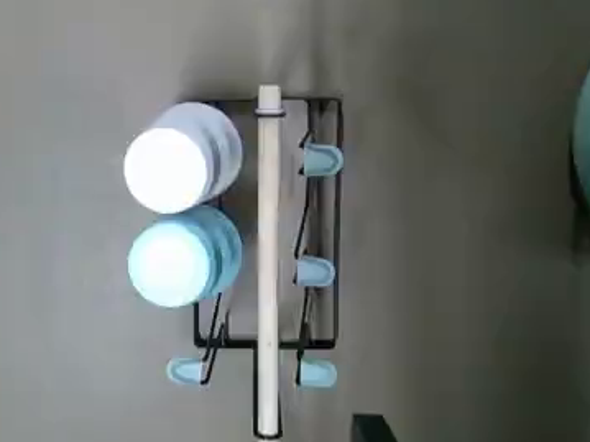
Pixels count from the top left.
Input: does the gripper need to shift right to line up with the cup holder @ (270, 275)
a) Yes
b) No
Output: a)
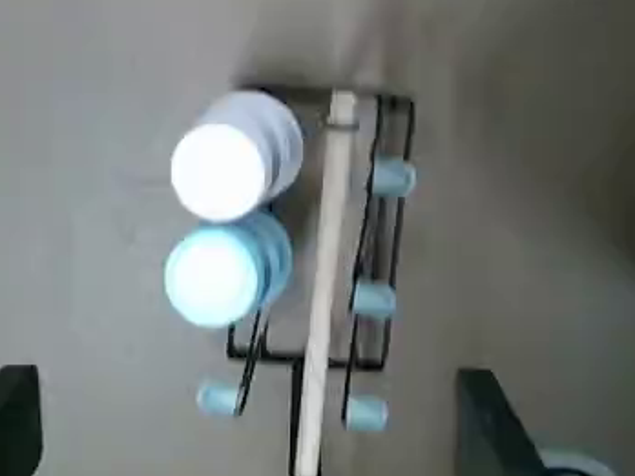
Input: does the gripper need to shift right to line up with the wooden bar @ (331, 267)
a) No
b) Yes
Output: b)
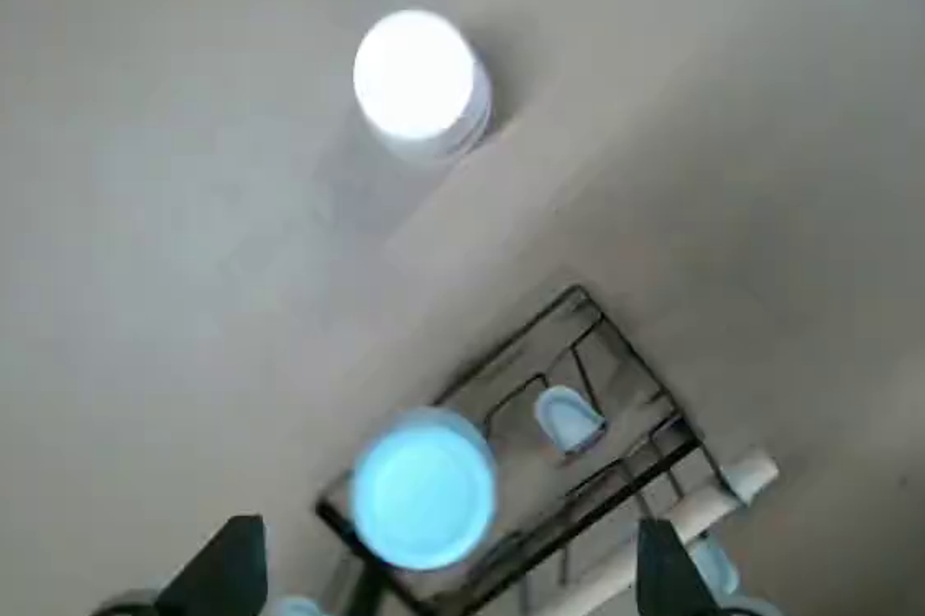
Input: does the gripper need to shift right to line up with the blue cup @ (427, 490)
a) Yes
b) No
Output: b)
